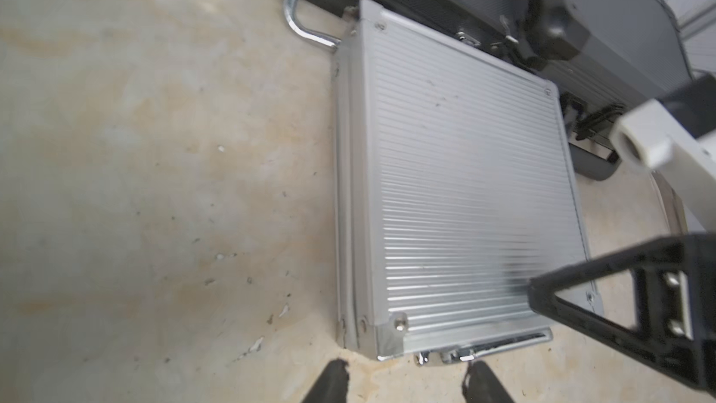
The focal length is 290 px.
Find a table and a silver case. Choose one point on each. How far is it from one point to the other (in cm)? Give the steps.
Table: at (131, 156), depth ≈ 15.5 cm
Silver case: at (457, 182), depth ≈ 19.5 cm
Gap across the image ≈ 18.4 cm
Depth gap = 19.5 - 15.5 = 4.0 cm
Distance = sqrt(gap across the image^2 + depth gap^2) = sqrt(18.4^2 + 4.0^2) = 18.8 cm
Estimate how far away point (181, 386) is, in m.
0.143
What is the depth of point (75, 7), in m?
0.159
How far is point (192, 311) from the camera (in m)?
0.151
